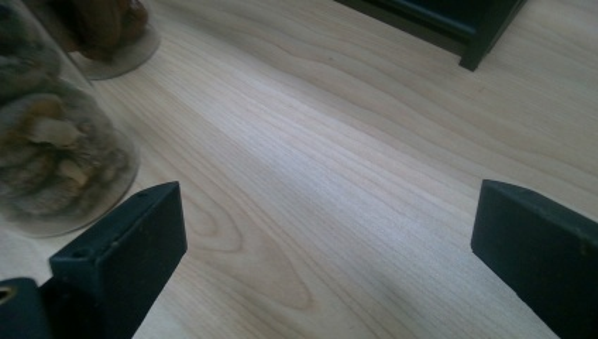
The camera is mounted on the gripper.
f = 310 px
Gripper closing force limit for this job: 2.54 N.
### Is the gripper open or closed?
It's open.

### Which has more distance from the camera: point <398, 51> or the spot at pixel <485, 34>?
Point <398, 51>

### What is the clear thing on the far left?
It's a clear container filled with brownish, dried-looking pieces.

### For this image, determine the depth of point <430, 21>.
Approximately 171 mm

### i need the depth for point <251, 14>
Approximately 196 mm

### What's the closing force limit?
2.54 N

### Give the depth of point <178, 163> relative to the camera.
Approximately 138 mm

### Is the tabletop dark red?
No, it's pale wood grain.

